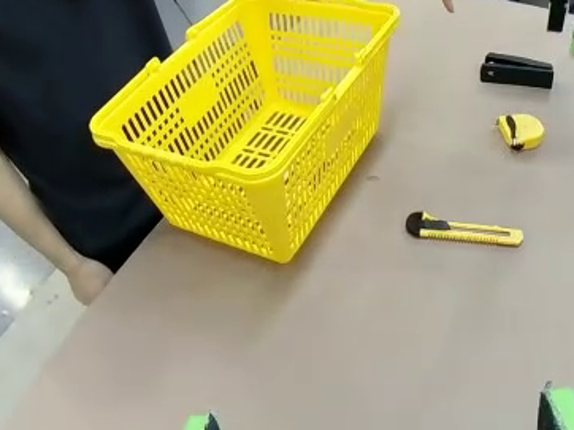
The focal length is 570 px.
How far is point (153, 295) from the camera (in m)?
0.680
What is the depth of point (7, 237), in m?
2.055
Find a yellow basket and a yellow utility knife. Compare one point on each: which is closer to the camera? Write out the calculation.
Yellow basket: pixel (241, 132), depth ≈ 84.3 cm
Yellow utility knife: pixel (420, 224), depth ≈ 70.1 cm
Depths: 70.1 < 84.3
Closer: yellow utility knife
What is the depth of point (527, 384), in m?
0.561
